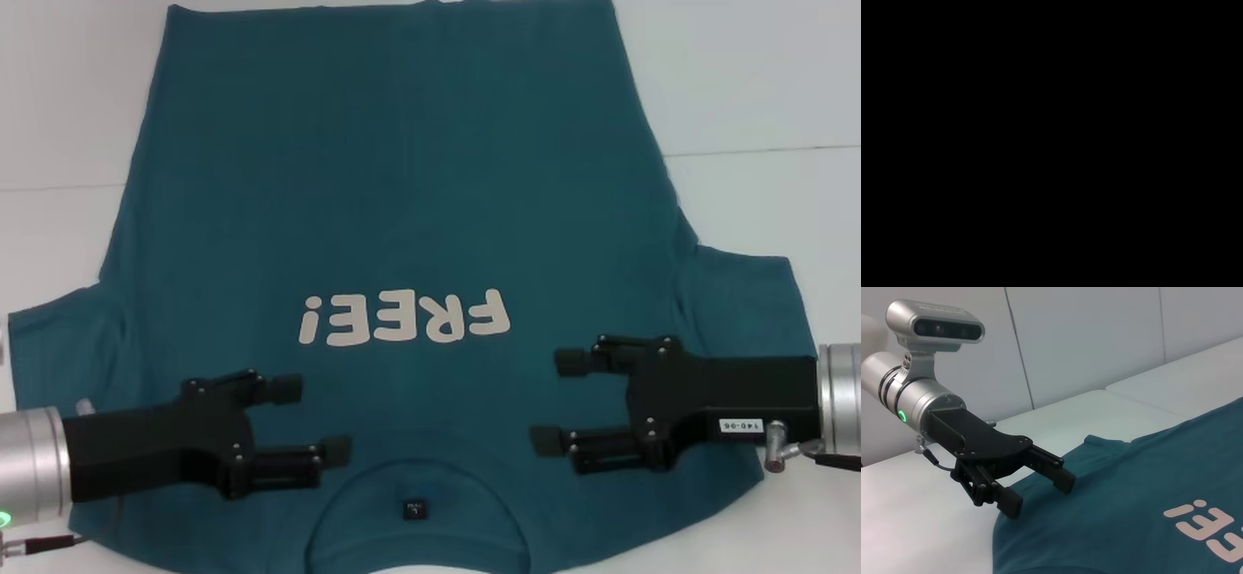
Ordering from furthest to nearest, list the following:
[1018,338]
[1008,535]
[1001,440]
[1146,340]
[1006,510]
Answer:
[1146,340], [1018,338], [1008,535], [1001,440], [1006,510]

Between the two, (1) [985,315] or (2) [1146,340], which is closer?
(1) [985,315]

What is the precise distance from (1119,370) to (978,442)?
0.688 m

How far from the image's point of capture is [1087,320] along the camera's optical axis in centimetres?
88.9

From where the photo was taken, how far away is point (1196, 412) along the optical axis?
66.3 centimetres

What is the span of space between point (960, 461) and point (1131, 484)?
24.8 cm

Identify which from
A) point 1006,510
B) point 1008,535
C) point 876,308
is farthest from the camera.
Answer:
point 876,308

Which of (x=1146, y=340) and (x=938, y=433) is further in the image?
(x=1146, y=340)

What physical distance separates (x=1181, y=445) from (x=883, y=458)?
0.638m

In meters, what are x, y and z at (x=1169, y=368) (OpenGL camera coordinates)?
(0.297, 0.165, -0.947)

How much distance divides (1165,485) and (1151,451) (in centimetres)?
9.8

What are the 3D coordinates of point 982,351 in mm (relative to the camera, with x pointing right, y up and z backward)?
(-166, 182, -826)

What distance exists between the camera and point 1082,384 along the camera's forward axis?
93.9 cm

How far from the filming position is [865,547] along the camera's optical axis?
0.494m

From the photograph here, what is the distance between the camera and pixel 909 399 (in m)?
0.379

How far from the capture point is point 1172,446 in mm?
562

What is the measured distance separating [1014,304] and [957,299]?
0.406 feet

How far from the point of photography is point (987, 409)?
87.1 centimetres

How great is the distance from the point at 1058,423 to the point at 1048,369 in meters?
0.188

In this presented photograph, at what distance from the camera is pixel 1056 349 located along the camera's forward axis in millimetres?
884

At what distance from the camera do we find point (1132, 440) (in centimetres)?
61.0

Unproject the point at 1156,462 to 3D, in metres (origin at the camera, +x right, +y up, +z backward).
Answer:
(0.146, -0.044, -0.526)

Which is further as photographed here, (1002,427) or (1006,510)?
(1002,427)
